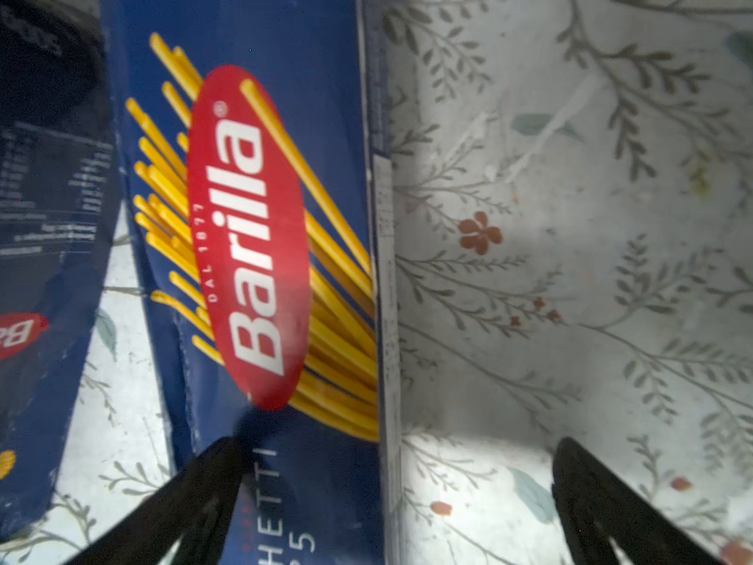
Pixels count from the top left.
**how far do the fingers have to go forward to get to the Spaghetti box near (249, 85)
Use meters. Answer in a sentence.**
Along the gripper's pointing direction, the Spaghetti box near (249, 85) lies ahead of the fingertips by 0.026 meters.

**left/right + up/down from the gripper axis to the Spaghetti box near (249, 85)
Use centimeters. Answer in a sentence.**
The gripper should go 3.4 centimeters to the left and 9.1 centimeters up.

